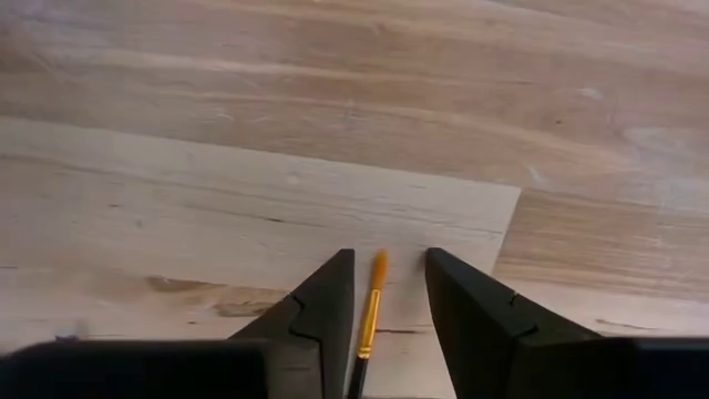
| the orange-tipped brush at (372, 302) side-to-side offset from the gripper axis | left by 0.7 centimetres |
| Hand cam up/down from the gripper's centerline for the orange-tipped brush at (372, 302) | down |
